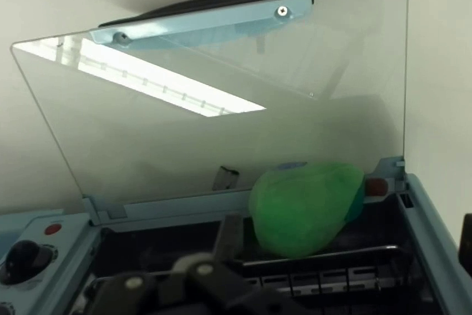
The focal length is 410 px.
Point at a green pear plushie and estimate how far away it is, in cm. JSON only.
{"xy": [303, 211], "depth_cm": 25.6}
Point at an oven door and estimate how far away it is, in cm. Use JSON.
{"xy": [180, 152], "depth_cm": 34.4}
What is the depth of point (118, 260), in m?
0.333
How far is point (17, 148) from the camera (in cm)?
34.9
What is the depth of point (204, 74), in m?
0.307
